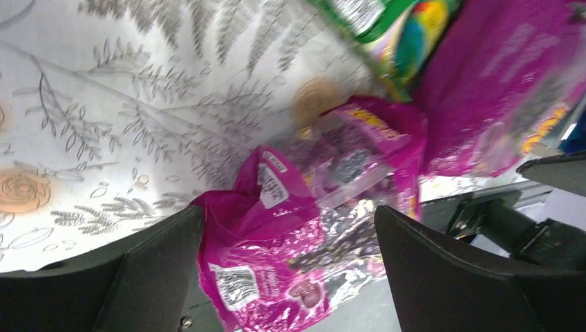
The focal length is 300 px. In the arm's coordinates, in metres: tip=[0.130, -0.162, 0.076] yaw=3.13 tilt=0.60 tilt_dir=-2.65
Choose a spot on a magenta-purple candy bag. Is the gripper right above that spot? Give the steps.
Magenta-purple candy bag: at (289, 261)
Spot straight below the gripper: (290, 206)
Gap right in the picture ≈ -0.005 m
Gap up in the picture ≈ -0.032 m
Picture right, in the arm's axes = (cos(yaw), sin(yaw)) = (cos(3.13), sin(3.13)) = (-1.000, 0.012)
Picture up, in the arm's axes = (-sin(yaw), cos(yaw)) = (-0.012, -1.000)
Move = gap right * picture right + gap up * picture up = -0.005 * (-1.000, 0.012) + (-0.032) * (-0.012, -1.000) = (0.005, 0.032) m
New position = tip + move = (0.130, -0.162) + (0.005, 0.032) = (0.135, -0.130) m
Distance to move = sqrt(0.005^2 + 0.032^2) = 0.032 m
Lined up (within 0.02 m)? 0.032 >= 0.02, so no
